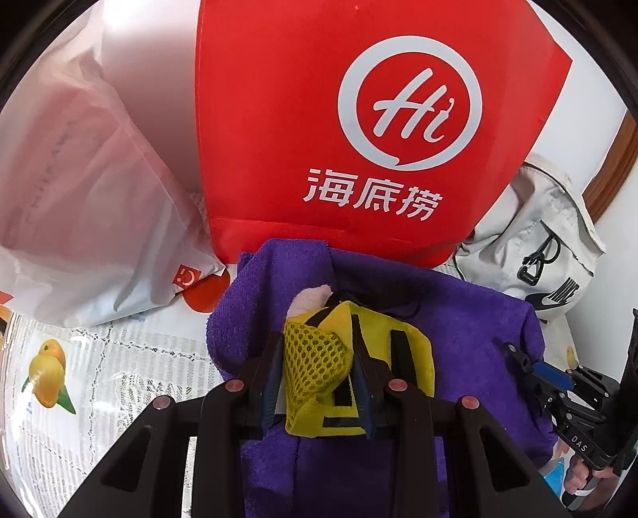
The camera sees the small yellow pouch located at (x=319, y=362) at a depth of 9.3 centimetres.
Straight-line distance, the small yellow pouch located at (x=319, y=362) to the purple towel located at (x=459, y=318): 19.5 centimetres.
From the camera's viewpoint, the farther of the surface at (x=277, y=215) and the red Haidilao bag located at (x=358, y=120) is the surface at (x=277, y=215).
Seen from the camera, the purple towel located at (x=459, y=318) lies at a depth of 22.0 centimetres.
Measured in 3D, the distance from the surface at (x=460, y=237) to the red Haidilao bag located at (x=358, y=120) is 14.8 centimetres.
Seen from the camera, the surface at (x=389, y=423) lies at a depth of 6.4 centimetres.
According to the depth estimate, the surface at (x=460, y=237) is 19.4 centimetres from the camera.
